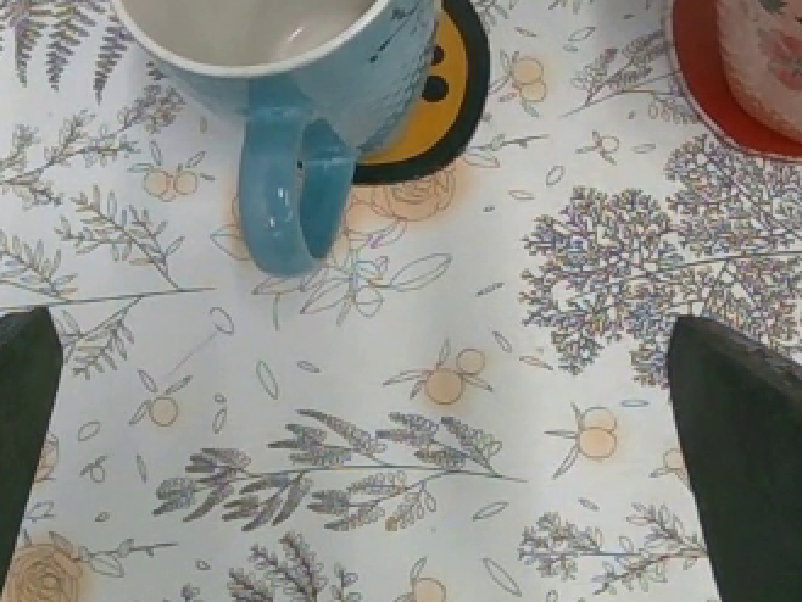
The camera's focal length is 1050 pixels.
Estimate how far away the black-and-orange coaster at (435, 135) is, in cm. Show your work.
Real span ≈ 6.2 cm
Edges: (402, 180), (477, 16)
Span in pixels = √((477 − 402)² + (180 − 16)²) = 180 px
Depth = focal length × real span / span in pixels = 1050 × 6.2 / 180 = 36.2 cm
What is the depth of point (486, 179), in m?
0.337
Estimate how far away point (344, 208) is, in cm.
31.1
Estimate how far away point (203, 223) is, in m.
0.349
